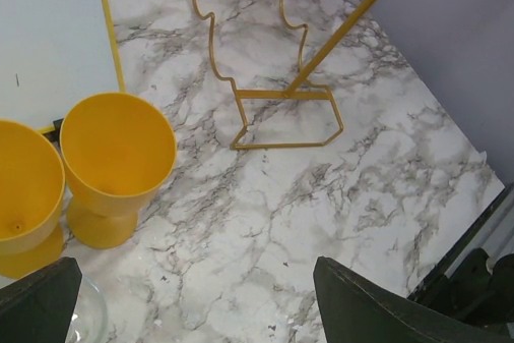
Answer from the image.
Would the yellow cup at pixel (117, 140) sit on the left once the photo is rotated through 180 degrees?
no
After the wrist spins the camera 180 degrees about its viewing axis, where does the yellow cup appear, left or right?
right
